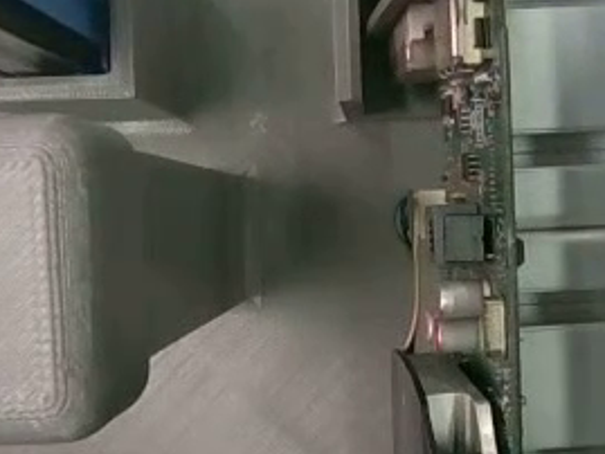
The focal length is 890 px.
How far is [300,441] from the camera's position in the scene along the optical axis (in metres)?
0.216

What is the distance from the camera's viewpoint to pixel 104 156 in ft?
0.269

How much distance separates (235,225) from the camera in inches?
8.04

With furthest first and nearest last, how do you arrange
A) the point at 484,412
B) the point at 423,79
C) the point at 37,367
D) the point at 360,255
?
1. the point at 360,255
2. the point at 423,79
3. the point at 484,412
4. the point at 37,367

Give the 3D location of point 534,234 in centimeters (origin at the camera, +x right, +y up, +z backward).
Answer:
(5.7, -0.2, -21.4)

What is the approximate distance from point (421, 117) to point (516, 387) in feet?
0.291

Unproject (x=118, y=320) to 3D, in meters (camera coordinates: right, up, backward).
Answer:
(-0.016, -0.008, -0.082)

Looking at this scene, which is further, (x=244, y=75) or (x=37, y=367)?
(x=244, y=75)

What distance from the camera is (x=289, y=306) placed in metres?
0.215

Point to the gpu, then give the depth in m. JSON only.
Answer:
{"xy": [475, 133], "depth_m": 0.146}

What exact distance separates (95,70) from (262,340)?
0.075m

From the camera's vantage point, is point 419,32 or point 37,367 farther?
point 419,32

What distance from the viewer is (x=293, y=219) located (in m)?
0.214

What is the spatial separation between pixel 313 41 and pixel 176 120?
0.037 meters

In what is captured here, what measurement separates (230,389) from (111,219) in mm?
140

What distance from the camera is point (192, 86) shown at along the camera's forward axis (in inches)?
8.40

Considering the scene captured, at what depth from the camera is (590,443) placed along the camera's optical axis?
0.704ft

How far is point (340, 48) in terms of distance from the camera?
18.1cm
